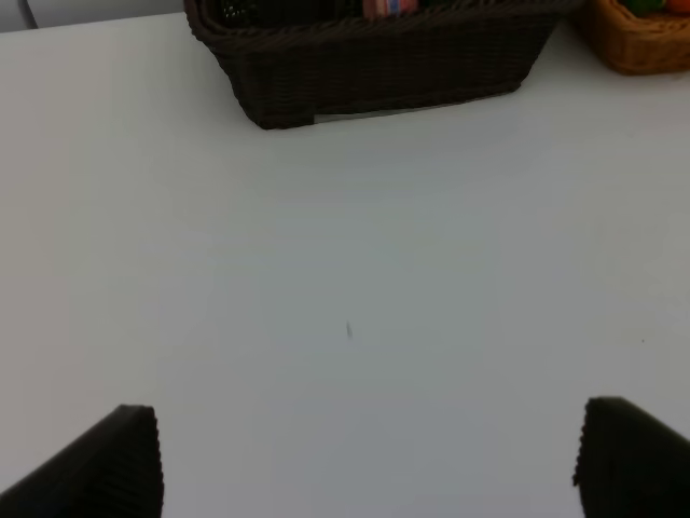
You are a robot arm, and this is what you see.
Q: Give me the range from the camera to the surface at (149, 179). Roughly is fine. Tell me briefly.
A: Around 21 inches.
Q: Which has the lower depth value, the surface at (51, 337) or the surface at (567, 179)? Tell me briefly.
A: The surface at (51, 337), by the look of it.
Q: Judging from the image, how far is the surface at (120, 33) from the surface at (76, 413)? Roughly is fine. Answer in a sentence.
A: They're about 16 inches apart.
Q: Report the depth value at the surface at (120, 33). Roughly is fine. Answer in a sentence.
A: The depth is 26 inches.
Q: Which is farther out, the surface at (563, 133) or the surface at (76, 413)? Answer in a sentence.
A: The surface at (563, 133) is the farther one.
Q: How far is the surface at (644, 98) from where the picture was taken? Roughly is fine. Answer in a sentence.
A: The depth is 23 inches.
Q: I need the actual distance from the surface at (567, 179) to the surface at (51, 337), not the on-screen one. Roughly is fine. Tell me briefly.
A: Straight line: 16 inches.
